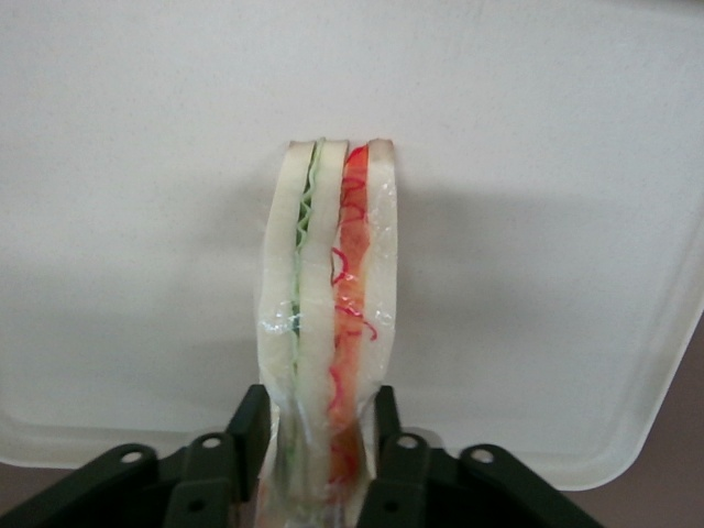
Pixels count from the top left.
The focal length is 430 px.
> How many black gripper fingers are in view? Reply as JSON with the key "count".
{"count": 2}
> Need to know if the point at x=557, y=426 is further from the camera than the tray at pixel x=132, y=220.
yes
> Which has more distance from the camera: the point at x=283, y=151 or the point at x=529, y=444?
The point at x=529, y=444, by depth.
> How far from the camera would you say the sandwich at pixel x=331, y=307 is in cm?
I'd estimate 14.8 cm.
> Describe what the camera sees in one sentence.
A black two-fingered gripper is at a clear-wrapped sandwich with green and red fillings, over a white tray.
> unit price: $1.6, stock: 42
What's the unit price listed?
The unit price is $1.6.
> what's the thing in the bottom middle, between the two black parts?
a wrapped sandwich
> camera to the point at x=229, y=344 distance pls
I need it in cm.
22.0 cm.
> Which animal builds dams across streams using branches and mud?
the beaver
